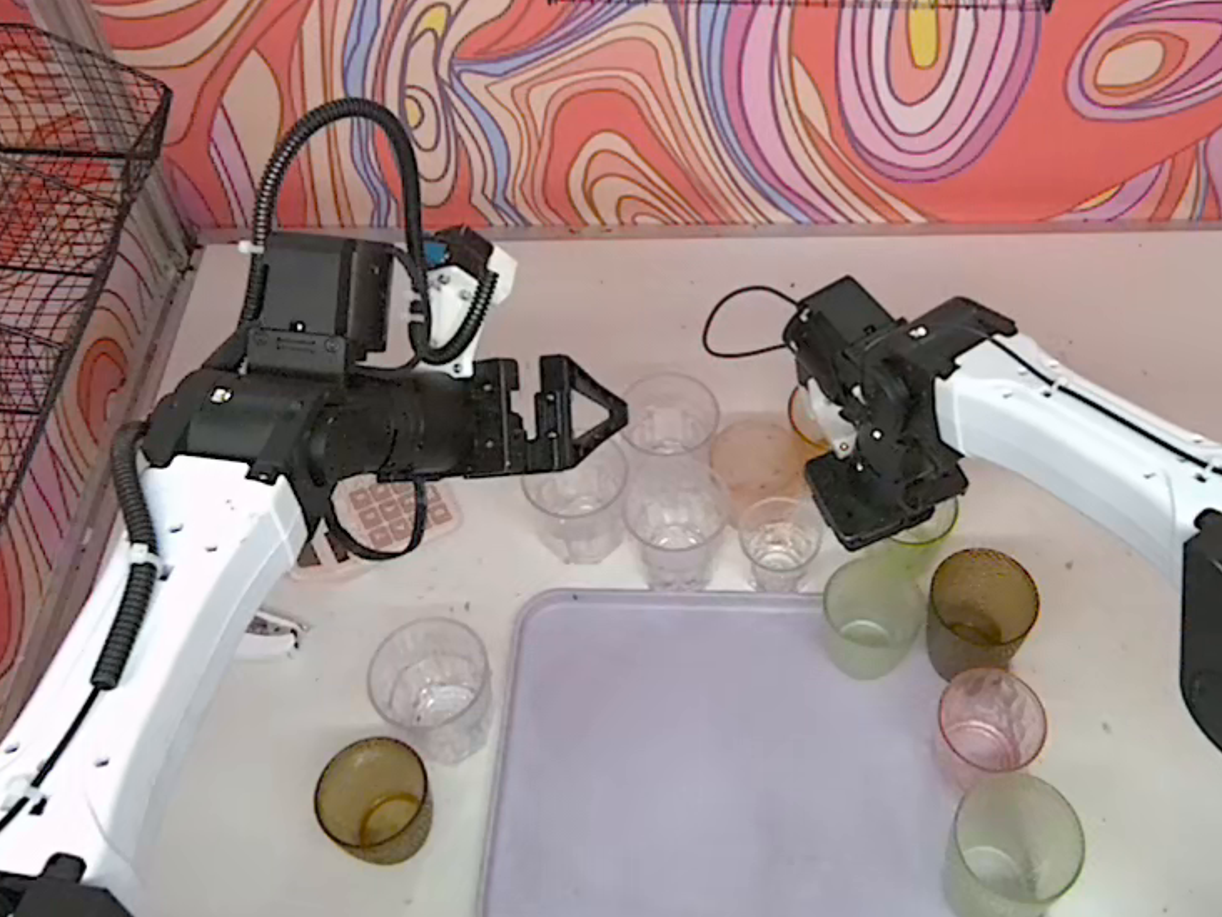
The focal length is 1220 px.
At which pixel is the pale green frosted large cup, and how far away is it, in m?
(1015, 844), 0.837 m
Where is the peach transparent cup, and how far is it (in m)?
(752, 458), 1.006 m
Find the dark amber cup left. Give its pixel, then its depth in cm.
(374, 799), 85.7 cm
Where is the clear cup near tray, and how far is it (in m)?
(431, 677), 0.916 m
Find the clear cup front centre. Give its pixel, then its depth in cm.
(675, 510), 100.5 cm
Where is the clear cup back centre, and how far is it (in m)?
(670, 416), 1.048 m
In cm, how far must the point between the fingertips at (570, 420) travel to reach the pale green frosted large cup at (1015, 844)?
42.2
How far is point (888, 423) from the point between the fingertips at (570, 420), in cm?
20.7
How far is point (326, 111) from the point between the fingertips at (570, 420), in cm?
25.9
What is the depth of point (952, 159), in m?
1.22
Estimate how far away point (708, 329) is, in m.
0.82
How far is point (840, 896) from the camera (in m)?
0.84
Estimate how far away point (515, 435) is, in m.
0.69
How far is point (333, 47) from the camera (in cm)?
110.4
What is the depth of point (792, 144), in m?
1.20
